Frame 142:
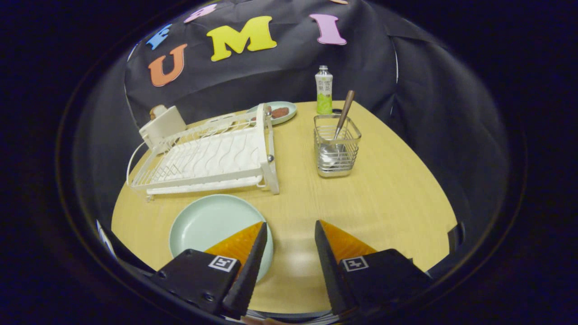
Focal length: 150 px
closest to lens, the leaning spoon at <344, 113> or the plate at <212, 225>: The plate
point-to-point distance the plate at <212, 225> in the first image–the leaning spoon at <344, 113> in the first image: 0.355 meters
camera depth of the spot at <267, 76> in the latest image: 0.578 meters
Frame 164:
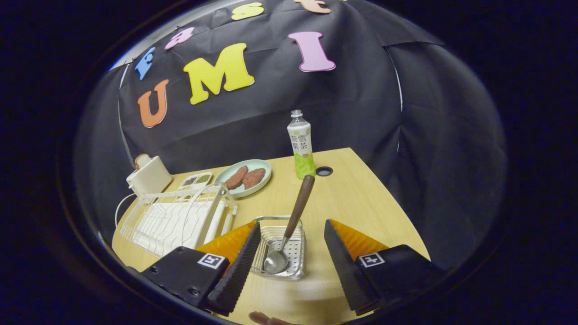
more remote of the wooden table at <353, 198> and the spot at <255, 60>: The spot at <255, 60>
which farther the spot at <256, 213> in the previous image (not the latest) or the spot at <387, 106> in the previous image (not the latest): The spot at <387, 106> in the previous image (not the latest)
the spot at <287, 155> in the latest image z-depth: 0.675 meters
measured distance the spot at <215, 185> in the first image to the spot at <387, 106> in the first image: 0.968 meters
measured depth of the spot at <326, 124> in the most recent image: 0.596 meters
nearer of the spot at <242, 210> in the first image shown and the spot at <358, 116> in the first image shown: The spot at <242, 210> in the first image shown
